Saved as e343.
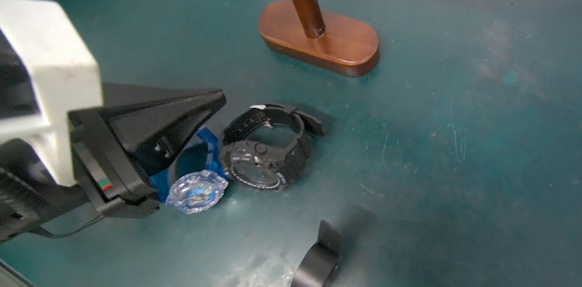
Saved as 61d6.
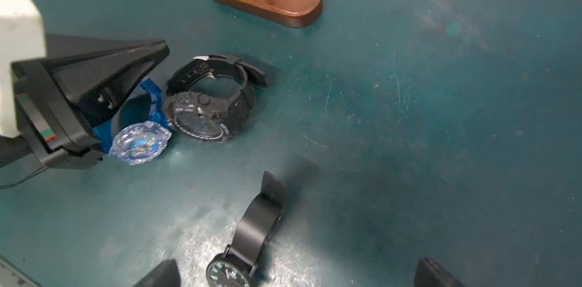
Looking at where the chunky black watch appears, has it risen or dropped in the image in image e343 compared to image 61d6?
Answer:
Dropped
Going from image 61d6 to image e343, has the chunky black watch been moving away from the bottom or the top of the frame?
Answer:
The top
